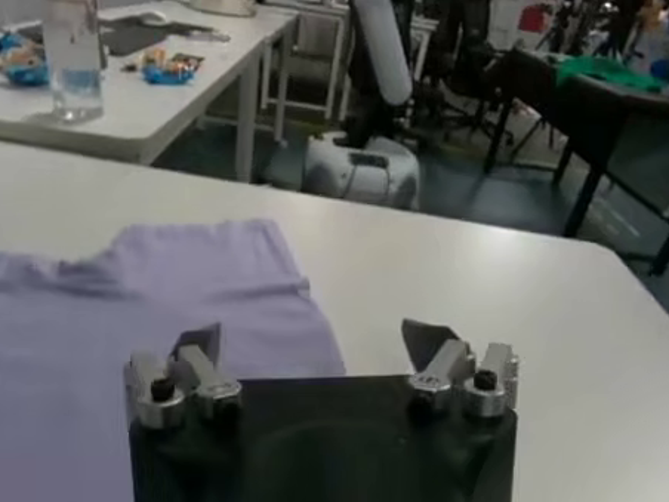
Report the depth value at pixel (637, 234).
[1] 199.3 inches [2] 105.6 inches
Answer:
2
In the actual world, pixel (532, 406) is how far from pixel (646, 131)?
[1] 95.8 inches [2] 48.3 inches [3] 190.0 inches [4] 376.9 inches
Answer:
1
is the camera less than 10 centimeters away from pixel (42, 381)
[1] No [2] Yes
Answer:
1
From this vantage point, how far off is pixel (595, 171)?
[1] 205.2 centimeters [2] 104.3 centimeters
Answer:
1
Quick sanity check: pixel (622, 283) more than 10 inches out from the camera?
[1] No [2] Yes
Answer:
2
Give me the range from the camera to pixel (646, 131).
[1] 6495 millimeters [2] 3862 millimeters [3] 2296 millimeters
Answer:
3
